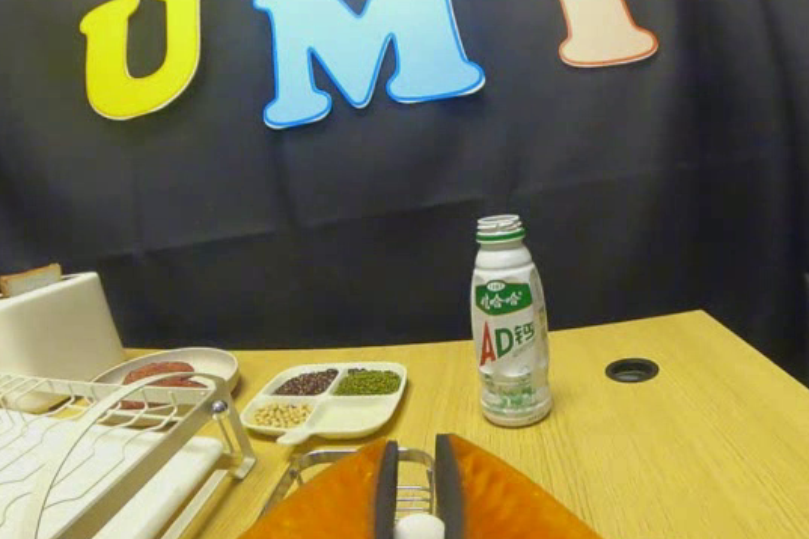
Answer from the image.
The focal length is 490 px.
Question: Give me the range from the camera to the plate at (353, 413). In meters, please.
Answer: About 0.433 m.

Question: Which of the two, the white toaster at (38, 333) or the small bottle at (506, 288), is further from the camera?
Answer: The white toaster.

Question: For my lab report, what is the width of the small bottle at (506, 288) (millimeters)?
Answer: About 57 mm.

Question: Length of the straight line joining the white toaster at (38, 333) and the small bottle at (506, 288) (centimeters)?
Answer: About 53.7 cm.

